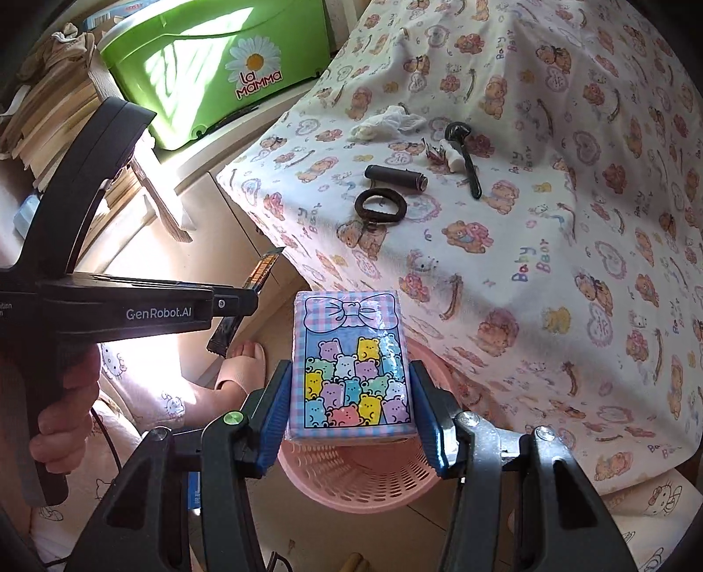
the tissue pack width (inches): 2
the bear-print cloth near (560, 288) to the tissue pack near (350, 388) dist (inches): 5
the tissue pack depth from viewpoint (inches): 4
